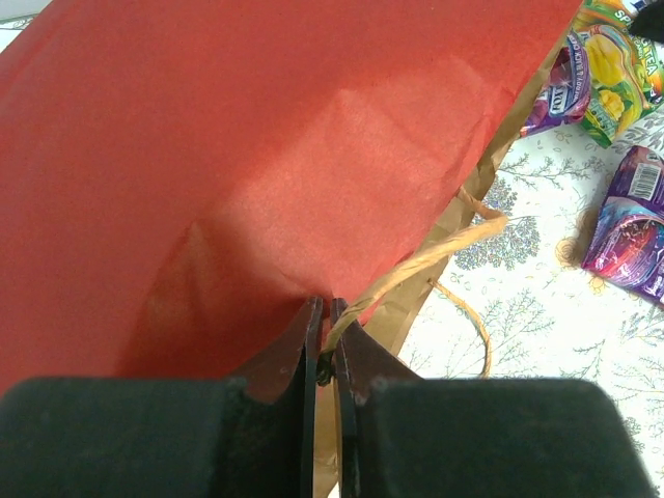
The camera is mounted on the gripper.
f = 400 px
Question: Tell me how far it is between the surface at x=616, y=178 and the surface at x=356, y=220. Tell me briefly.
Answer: 13.6 inches or so.

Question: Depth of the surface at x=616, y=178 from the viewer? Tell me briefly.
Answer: 14.7 inches or so.

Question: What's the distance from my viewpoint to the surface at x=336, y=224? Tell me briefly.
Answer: 5.8 inches from the camera.

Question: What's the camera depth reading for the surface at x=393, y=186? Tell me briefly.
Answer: Roughly 6.0 inches from the viewpoint.

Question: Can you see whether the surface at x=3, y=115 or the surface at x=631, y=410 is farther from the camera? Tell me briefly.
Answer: The surface at x=631, y=410 is further away.

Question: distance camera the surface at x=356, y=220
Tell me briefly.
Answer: The camera is 5.9 inches from the surface at x=356, y=220.

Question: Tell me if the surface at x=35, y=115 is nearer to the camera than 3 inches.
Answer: No.

